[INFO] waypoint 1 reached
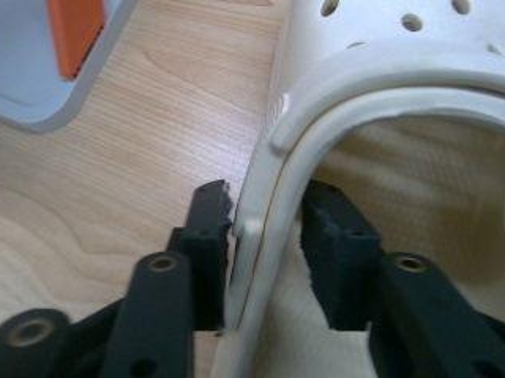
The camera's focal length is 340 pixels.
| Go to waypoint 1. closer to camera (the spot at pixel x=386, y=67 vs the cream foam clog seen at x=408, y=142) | the spot at pixel x=386, y=67 |
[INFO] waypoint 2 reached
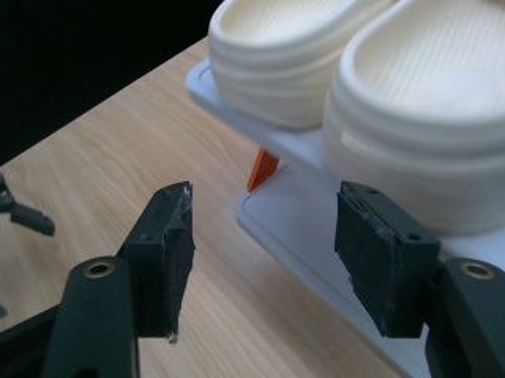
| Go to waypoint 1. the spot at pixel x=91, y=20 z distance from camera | 169 millimeters |
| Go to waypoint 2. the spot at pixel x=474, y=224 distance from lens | 144 millimeters |
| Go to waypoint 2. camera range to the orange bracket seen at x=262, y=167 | 362 millimeters |
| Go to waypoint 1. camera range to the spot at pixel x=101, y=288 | 160 millimeters |
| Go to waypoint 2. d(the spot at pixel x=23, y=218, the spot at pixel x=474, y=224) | 331 millimeters |
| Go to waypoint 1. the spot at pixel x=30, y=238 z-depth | 168 millimeters |
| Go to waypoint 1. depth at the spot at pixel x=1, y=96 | 177 millimeters |
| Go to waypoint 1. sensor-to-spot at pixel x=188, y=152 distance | 173 millimeters |
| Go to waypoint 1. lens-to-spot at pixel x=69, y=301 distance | 160 millimeters |
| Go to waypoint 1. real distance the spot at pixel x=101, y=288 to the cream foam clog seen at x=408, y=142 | 160 millimeters |
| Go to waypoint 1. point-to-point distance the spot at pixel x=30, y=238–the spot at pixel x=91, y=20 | 115 millimeters |
